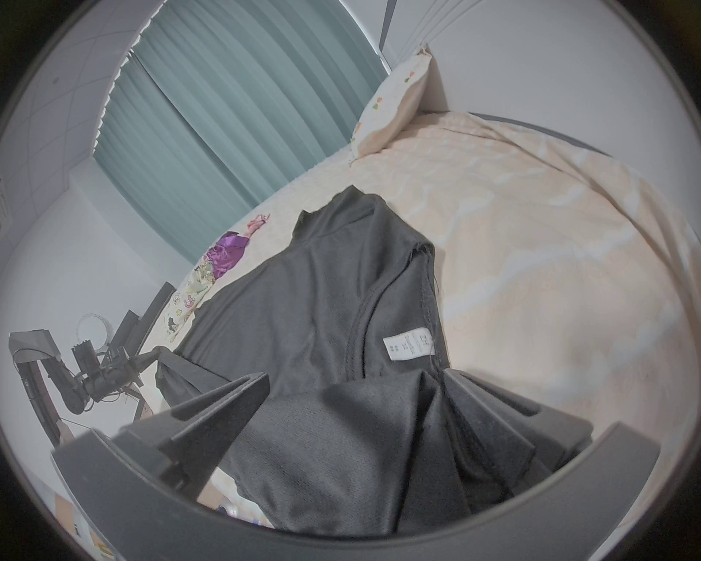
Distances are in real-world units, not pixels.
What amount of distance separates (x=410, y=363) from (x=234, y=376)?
20.9cm

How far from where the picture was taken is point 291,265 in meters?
0.29

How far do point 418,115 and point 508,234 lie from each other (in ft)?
2.55

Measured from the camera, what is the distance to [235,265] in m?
0.53

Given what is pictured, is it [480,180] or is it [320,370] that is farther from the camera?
[480,180]

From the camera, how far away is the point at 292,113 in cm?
111.8

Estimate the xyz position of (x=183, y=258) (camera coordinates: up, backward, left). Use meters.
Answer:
(0.326, -2.248, 2.472)

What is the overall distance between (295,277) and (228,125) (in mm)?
1827

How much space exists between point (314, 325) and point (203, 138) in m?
2.09

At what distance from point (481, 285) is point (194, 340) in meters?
0.52

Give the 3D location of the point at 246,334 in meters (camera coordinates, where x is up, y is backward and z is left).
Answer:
(-0.075, -0.239, 0.144)

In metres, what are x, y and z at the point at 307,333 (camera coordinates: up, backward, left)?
(-0.049, -0.171, 0.039)

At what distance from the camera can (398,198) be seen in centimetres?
25.5

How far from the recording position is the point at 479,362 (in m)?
0.09

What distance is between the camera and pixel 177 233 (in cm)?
190.3

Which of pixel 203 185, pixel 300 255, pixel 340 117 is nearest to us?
pixel 300 255

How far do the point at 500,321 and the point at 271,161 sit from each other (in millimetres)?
1849

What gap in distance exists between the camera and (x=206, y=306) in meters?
0.42

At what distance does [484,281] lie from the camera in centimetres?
11.2

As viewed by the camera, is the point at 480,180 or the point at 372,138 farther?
the point at 372,138

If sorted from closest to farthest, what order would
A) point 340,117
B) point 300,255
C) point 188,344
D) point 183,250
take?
1. point 300,255
2. point 188,344
3. point 340,117
4. point 183,250

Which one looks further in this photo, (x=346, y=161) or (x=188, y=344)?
(x=346, y=161)

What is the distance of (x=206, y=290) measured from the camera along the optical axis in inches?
21.20
